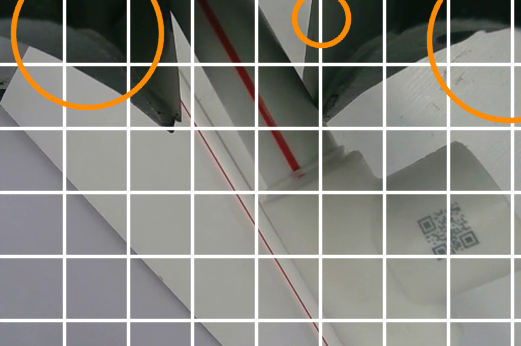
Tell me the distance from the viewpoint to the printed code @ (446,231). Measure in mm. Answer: ~98mm
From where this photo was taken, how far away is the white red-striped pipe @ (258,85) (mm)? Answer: ~118mm
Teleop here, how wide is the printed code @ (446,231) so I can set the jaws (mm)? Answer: ~10mm
